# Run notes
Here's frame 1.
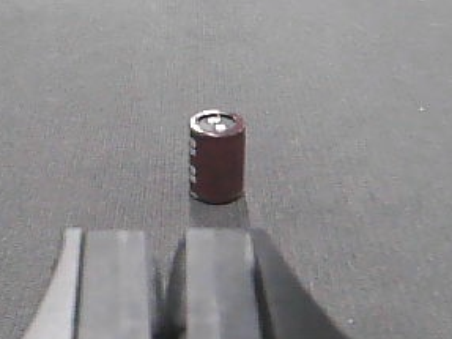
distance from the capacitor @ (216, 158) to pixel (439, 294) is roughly 11.9 centimeters
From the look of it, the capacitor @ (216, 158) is 39.7 centimeters from the camera.
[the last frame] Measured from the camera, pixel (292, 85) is 55.3 centimeters away.
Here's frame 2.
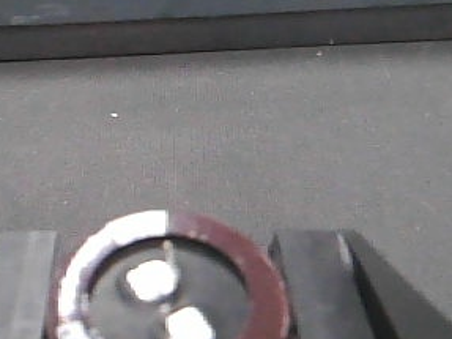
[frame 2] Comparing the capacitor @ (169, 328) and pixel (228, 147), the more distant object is pixel (228, 147).
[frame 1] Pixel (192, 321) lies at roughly 9.5 centimeters from the camera.
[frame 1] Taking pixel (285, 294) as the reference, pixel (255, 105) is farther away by 42.6 centimeters.
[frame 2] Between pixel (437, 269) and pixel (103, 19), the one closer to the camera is pixel (437, 269).
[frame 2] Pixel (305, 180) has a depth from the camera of 58.9 centimeters.
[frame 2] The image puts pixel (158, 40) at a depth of 75.7 centimeters.
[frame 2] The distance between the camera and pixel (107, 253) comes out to 9.6 centimeters.
